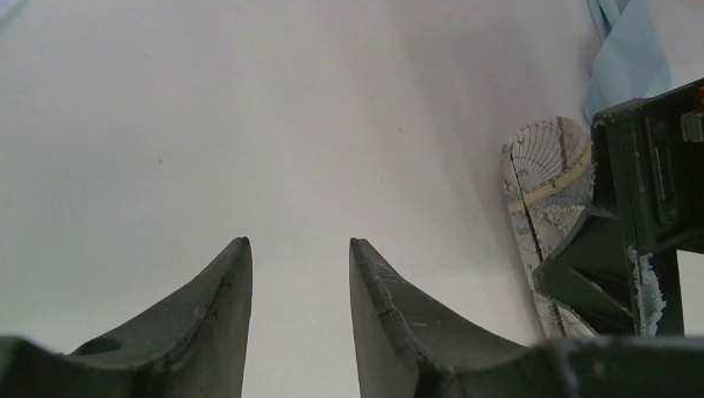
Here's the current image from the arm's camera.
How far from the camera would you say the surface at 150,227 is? 8.9 in.
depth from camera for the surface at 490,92 12.3 in.
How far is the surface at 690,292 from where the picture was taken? 13.2 in.
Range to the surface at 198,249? 9.1 in.
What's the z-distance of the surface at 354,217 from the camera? 10.4 in.
